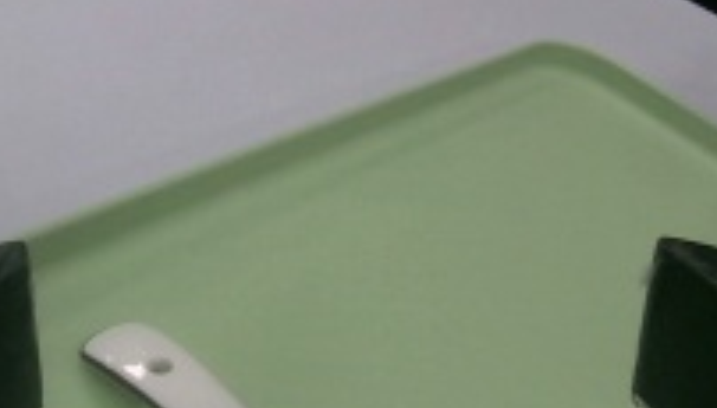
1. Which object lies further away from the lens, the spot at <118, 111> or the spot at <392, 83>?
the spot at <392, 83>
2. The spot at <630, 133> is further than the spot at <172, 122> by how much in millimetres?
roughly 106 mm
3. How much distance separates the camera from the spot at <427, 69> in millimetres?
roughly 339 mm
4. Depth check: is the spot at <55, 274> in front of the spot at <640, 104> from the camera's point of view? Reply YES or NO.
YES
